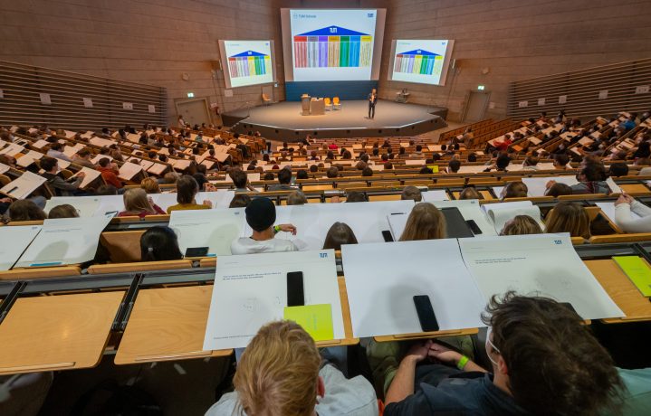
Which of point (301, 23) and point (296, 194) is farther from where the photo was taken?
point (301, 23)

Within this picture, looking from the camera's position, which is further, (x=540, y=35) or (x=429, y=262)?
(x=540, y=35)

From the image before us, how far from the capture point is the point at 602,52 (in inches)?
413

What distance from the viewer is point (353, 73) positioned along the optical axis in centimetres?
1697

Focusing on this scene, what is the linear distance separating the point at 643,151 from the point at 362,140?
7887 millimetres

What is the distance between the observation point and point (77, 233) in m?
2.24

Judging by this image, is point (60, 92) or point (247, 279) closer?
point (247, 279)

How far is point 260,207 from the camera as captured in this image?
2084mm

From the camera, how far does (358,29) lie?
15.7m

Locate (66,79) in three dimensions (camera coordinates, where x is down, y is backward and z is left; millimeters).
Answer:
(-4095, -9750, 8220)

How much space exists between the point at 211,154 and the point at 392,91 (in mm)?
12166

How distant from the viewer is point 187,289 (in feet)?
5.59

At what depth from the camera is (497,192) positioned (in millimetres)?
3980

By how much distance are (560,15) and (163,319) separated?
596 inches

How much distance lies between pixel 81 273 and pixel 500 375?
2.27m

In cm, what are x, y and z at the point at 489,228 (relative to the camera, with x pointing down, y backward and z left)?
(18, -271, -144)

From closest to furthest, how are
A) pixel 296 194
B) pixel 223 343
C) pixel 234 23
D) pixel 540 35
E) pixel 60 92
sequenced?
pixel 223 343
pixel 296 194
pixel 60 92
pixel 540 35
pixel 234 23

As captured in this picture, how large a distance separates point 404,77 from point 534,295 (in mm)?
16895

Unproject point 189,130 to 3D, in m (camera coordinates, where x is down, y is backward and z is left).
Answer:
(-2.79, -11.07, 4.89)

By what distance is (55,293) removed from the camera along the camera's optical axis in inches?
70.1

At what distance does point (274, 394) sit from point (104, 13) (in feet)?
45.2

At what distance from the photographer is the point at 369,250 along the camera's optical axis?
5.78 feet

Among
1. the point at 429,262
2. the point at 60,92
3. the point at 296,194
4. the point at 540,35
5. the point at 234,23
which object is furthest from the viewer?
the point at 234,23
